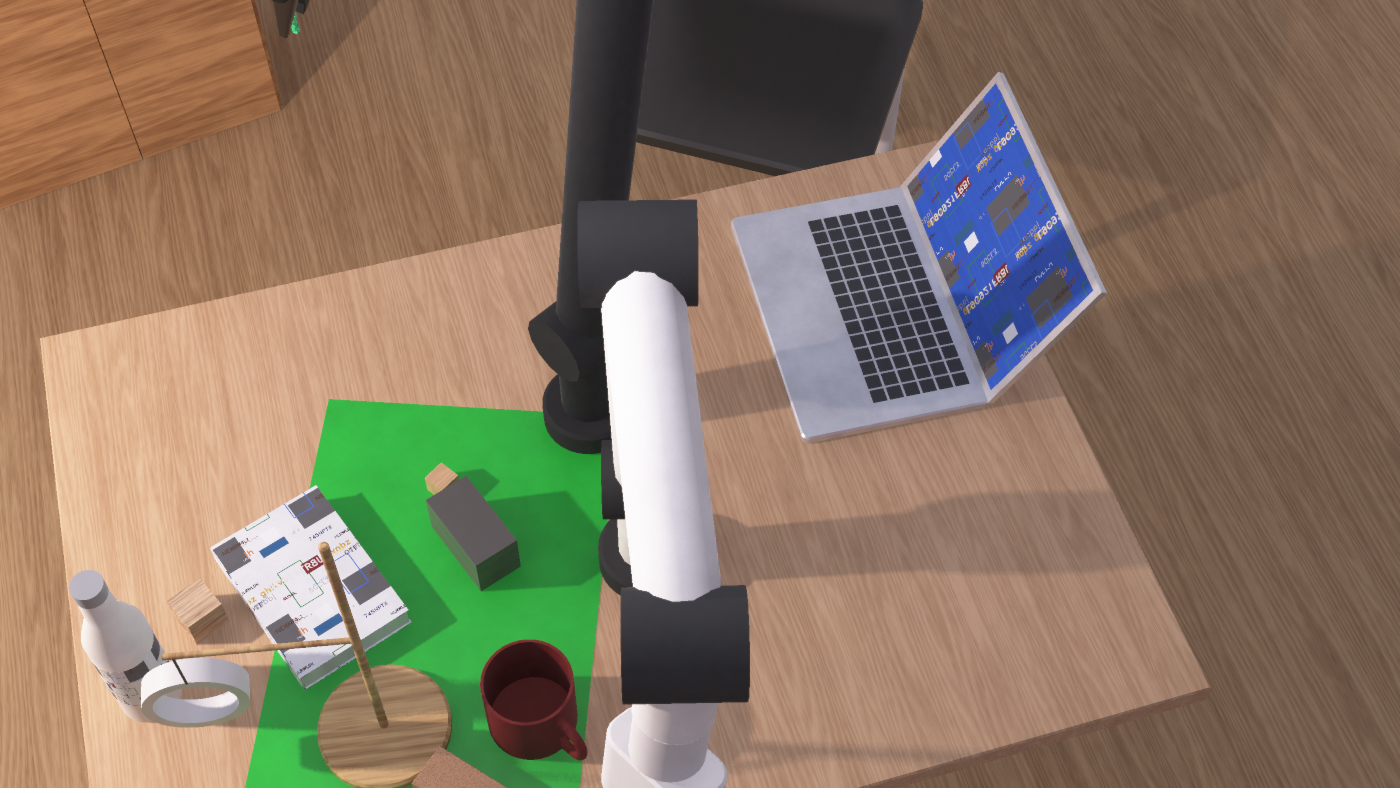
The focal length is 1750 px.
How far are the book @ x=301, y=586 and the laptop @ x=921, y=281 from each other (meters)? 0.77
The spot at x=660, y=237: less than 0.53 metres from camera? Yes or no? No
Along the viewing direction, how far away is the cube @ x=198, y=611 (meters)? 1.73
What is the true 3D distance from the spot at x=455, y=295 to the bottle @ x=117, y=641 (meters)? 0.59
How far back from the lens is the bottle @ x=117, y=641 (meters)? 1.58
